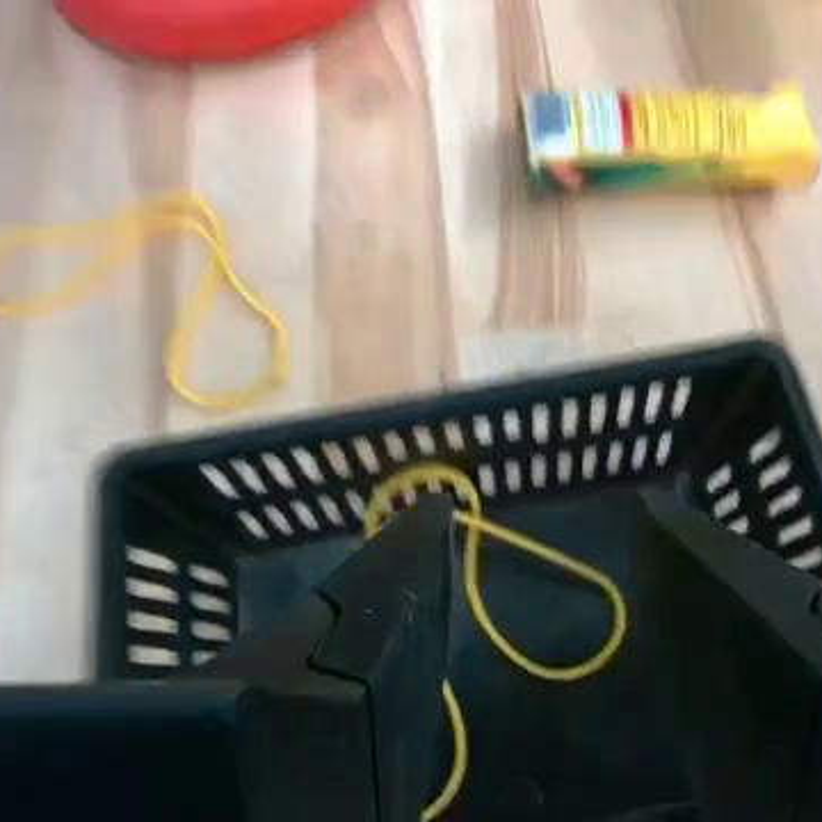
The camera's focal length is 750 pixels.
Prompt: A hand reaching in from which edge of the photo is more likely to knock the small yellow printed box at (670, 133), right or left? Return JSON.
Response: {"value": "right"}

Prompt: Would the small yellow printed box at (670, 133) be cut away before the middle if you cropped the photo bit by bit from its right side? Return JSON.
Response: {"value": "yes"}

